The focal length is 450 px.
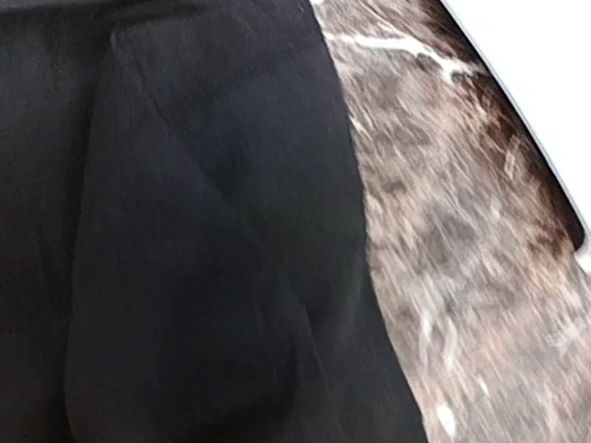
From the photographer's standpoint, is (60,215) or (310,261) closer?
(60,215)

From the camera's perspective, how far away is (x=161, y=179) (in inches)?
5.54

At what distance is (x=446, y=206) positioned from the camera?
0.730 ft

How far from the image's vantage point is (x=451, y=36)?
28.3cm

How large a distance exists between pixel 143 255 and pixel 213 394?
0.05 meters

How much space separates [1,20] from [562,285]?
1.091 feet

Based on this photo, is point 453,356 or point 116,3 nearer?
point 116,3

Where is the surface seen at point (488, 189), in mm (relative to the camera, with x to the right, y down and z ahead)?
(112, -19, 247)

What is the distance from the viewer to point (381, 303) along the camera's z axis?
183mm

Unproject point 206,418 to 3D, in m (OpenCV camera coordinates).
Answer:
(-0.027, 0.059, 0.126)

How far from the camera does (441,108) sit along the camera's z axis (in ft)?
0.81

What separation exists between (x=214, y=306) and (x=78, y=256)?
0.147 ft

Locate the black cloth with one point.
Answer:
[182,245]

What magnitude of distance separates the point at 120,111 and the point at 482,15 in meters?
0.21

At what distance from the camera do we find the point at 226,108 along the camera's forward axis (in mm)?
159

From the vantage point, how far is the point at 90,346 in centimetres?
11.8

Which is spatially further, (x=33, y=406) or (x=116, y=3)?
(x=116, y=3)

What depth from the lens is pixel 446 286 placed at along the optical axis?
20.5 cm
